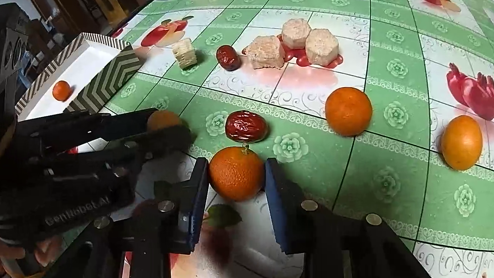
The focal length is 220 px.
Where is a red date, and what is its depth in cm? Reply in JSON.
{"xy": [243, 125], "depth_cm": 13.8}
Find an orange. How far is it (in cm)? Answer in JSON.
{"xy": [348, 109], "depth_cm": 11.3}
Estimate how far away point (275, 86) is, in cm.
17.0
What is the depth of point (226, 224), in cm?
11.4
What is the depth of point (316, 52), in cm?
15.9
